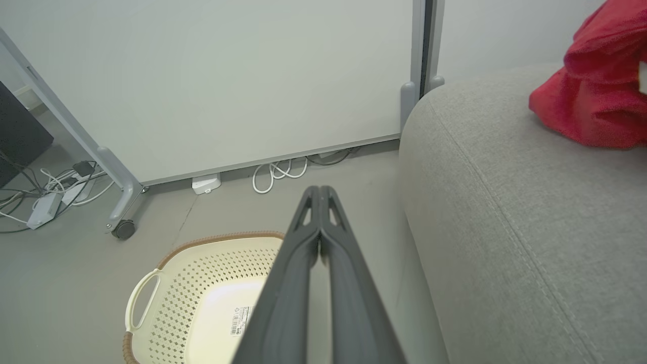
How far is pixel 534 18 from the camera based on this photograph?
56.7 cm

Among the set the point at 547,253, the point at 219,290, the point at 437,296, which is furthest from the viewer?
the point at 219,290

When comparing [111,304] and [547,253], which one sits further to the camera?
[111,304]

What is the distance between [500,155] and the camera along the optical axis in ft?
0.847

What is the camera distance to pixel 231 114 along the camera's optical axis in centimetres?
70.3

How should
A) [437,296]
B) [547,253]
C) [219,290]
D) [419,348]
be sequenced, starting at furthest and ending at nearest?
[219,290], [419,348], [437,296], [547,253]

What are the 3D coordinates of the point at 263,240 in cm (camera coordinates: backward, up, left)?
(-49.4, -12.2, 11.8)

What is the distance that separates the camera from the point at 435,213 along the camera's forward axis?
31.8 centimetres

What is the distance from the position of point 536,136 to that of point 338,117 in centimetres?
52.6

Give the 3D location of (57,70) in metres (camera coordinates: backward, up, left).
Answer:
(-0.590, 0.282, 0.677)

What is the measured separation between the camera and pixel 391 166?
801 millimetres

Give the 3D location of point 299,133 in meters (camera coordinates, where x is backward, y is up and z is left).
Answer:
(-0.759, 0.144, 0.068)

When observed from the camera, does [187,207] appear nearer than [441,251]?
No

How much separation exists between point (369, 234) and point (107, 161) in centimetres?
84.8

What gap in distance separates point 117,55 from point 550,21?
107.0 centimetres

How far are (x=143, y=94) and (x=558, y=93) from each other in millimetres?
840

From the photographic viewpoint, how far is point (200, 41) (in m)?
0.574

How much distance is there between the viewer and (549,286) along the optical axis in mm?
172

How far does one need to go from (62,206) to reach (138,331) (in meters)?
0.973

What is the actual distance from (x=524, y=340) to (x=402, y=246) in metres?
0.415

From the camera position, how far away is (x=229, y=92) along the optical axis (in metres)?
0.662

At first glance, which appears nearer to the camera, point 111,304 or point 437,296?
point 437,296

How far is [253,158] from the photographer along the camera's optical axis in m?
0.814
